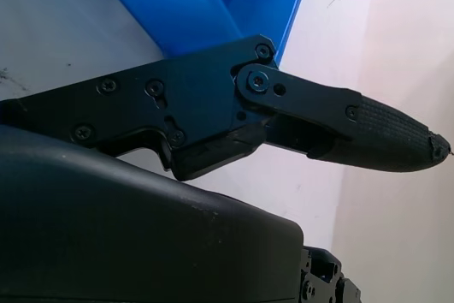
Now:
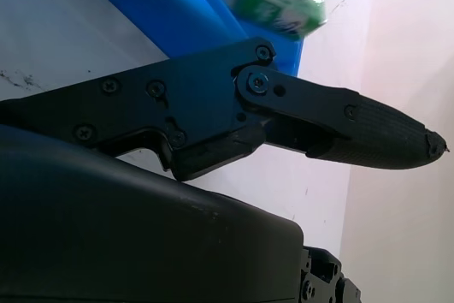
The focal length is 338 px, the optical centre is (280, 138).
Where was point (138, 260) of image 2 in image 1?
on the gripper
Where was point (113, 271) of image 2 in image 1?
on the gripper
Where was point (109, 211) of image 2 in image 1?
on the gripper
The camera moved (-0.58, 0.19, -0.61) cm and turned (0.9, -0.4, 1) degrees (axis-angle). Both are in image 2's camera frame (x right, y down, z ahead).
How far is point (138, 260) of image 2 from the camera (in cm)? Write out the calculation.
Match in image 1: it moves with the camera, so can't triangulate
Depth ≈ 5.8 cm
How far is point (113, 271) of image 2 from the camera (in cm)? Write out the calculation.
Match in image 1: it moves with the camera, so can't triangulate
Depth ≈ 5.5 cm
